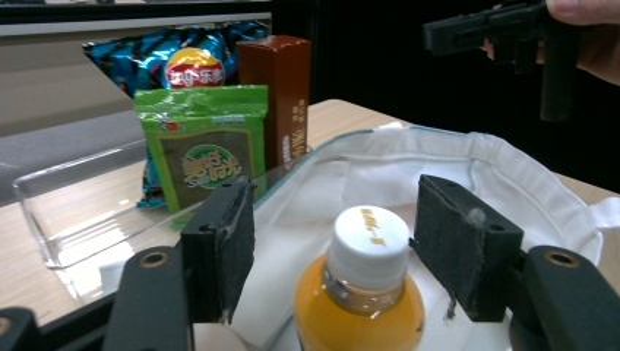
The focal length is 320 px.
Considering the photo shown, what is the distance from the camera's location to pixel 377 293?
11.9 centimetres

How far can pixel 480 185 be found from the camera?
0.970ft

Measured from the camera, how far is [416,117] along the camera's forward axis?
130.7 centimetres

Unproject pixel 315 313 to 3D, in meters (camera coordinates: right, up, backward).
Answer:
(0.002, -0.057, -0.131)

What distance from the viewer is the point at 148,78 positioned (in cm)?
29.3

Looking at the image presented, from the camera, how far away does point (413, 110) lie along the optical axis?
1.305 metres

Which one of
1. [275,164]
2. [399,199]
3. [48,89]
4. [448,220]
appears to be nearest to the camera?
[448,220]

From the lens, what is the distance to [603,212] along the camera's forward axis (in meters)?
0.191

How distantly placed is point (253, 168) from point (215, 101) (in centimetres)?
7.5

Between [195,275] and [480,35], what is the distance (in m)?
0.280

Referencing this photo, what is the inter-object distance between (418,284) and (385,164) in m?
0.120

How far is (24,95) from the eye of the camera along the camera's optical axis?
1178mm

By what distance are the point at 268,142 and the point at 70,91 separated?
136.2 centimetres

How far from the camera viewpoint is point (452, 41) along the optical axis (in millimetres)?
263

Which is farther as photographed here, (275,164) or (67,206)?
(67,206)

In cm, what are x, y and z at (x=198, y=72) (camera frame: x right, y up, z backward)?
(-10.9, 10.1, -31.0)

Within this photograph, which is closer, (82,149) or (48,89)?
(48,89)

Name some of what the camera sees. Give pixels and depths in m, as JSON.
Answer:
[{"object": "white cap", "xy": [369, 237], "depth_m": 0.120}]
